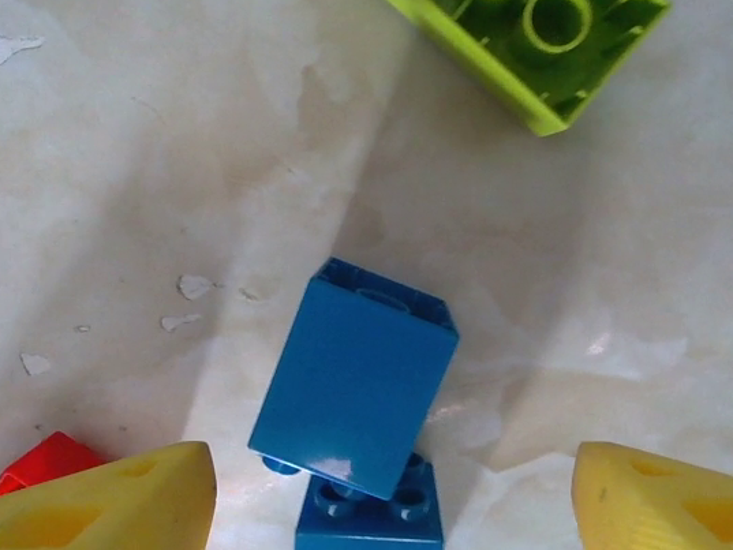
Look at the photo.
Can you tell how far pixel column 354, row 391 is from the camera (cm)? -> 11.1 centimetres
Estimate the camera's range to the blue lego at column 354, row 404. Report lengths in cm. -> 11.1 centimetres
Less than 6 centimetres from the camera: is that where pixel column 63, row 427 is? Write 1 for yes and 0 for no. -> 0
